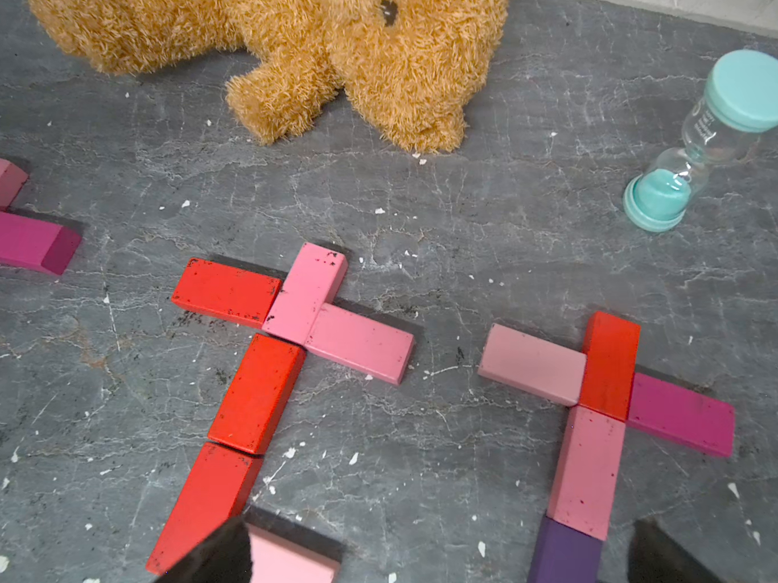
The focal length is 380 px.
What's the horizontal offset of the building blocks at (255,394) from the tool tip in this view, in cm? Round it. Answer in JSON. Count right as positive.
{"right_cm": -11}
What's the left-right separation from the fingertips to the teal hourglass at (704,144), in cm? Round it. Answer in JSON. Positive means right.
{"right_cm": 15}
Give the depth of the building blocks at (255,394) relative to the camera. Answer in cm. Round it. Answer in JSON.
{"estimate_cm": 22}
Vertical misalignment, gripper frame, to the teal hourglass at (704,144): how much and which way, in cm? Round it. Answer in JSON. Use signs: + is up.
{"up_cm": 7}
